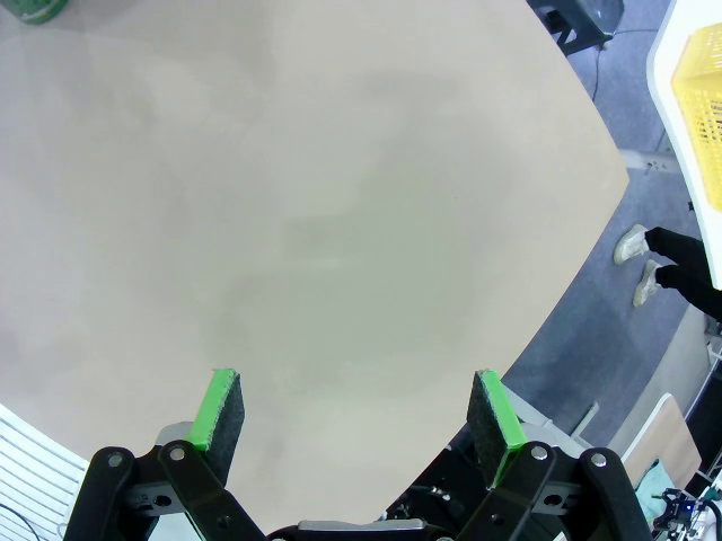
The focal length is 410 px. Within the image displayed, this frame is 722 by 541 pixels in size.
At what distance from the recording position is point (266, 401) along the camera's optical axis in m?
0.329

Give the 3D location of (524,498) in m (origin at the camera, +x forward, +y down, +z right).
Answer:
(0.072, 0.046, 0.033)

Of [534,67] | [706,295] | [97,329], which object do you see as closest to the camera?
[97,329]

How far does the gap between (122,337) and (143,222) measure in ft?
0.296

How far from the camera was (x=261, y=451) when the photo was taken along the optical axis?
34.0 cm

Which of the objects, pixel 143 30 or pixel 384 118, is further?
pixel 384 118

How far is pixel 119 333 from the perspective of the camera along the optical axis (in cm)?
27.0

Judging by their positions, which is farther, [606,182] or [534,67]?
[606,182]

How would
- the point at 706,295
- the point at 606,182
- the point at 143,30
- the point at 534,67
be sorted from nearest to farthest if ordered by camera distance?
the point at 143,30
the point at 534,67
the point at 606,182
the point at 706,295

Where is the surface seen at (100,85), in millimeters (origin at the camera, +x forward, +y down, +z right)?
(221, -136, -184)

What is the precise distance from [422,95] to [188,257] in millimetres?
223

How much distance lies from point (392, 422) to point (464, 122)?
0.287 metres

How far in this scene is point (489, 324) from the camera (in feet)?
1.290

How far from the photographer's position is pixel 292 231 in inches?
11.87

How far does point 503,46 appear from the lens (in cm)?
32.2

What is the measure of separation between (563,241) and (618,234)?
169.4 centimetres

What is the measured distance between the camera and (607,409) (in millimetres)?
2094

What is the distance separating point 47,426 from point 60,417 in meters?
0.019

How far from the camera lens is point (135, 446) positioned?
295 millimetres

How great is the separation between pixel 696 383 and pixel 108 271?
4.199 metres

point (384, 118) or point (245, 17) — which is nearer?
point (245, 17)

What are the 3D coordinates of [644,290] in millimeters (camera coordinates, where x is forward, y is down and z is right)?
(1844, 62, 1519)

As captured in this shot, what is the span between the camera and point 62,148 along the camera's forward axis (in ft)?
0.728
